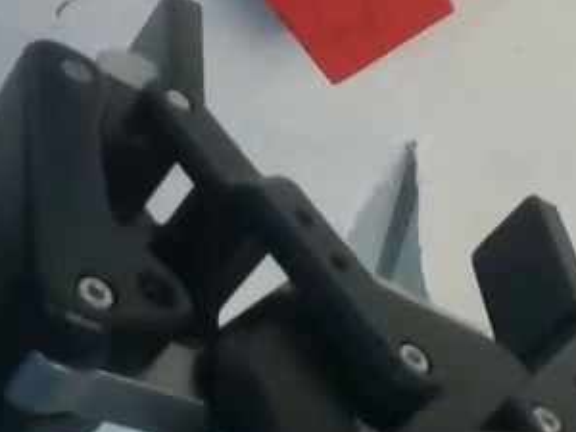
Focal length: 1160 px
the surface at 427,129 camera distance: 50 centimeters
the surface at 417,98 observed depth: 49 centimeters
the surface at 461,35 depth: 48 centimeters
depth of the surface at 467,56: 48 centimeters
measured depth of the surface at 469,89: 49 centimeters
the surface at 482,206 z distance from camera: 53 centimeters
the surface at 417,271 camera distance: 53 centimeters
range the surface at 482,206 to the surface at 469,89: 6 centimeters
